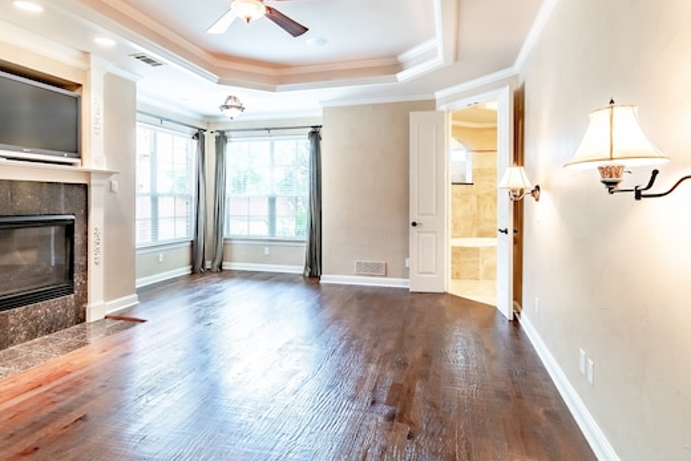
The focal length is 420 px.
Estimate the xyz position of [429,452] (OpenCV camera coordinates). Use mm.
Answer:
(417, 1109, 2152)

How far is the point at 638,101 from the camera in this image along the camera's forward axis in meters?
1.73

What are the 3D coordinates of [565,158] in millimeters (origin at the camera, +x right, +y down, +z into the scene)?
(1428, -472, 2791)

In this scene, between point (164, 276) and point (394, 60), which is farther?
point (164, 276)

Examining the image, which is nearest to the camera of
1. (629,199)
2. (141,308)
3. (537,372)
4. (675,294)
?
(675,294)

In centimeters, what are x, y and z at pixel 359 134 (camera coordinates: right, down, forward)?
(20, -144, 623)

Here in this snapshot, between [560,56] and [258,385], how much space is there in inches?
121

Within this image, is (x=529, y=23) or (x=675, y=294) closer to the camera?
(x=675, y=294)

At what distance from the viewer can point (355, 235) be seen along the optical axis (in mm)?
6348

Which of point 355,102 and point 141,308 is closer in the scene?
point 141,308

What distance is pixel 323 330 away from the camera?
412cm

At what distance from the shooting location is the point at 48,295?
152 inches

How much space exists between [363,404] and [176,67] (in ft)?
12.8

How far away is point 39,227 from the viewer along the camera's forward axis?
12.4 feet

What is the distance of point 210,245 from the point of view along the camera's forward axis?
7506 mm

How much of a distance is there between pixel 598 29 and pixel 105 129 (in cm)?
451

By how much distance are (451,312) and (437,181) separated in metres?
1.84

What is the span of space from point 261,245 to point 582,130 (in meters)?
5.87

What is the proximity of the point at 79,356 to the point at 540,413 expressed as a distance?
3.41 metres

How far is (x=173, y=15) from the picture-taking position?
147 inches

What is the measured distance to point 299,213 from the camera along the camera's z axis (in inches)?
289

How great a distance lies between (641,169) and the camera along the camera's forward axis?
1.74 m

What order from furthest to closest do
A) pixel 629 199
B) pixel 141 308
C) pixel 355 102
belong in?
pixel 355 102 > pixel 141 308 > pixel 629 199
